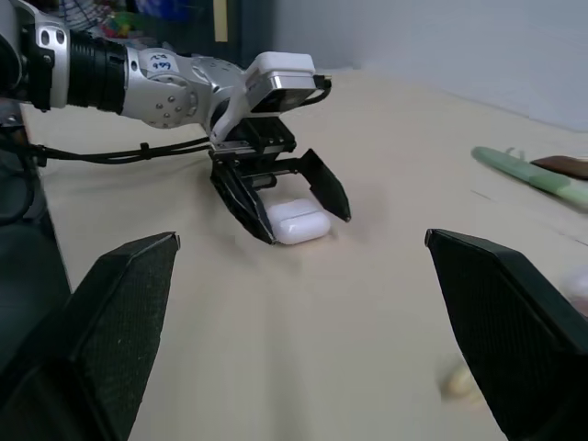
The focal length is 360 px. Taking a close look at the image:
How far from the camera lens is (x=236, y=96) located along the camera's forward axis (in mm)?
275

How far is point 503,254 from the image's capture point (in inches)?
2.84

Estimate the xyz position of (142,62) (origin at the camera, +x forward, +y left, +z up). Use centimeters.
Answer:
(29.3, 11.9, 12.9)

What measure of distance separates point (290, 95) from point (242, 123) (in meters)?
0.05

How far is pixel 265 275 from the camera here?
27.5 cm

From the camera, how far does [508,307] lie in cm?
6.6

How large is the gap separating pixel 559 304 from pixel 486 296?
0.01 m

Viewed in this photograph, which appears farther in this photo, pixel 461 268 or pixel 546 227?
pixel 546 227

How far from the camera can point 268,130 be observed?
0.960 ft

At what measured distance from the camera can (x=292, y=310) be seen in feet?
0.80

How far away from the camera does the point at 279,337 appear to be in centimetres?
22.6

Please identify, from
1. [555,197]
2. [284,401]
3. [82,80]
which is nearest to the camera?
[284,401]

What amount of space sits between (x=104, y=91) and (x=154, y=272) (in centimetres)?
26.0

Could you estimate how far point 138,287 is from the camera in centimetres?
7.5

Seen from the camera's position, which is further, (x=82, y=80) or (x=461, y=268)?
(x=82, y=80)

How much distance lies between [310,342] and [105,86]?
25.0 centimetres

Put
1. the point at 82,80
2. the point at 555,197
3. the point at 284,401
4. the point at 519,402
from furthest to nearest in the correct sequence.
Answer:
the point at 555,197, the point at 82,80, the point at 284,401, the point at 519,402

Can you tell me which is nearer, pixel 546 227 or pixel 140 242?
pixel 140 242

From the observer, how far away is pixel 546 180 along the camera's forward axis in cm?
40.8

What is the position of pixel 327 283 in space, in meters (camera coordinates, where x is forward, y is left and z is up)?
(0.268, -0.028, -0.047)

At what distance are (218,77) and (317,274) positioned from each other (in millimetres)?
192

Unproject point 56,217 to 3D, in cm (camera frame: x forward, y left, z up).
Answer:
(32.1, 20.8, 0.2)

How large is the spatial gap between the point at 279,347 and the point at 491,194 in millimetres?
312
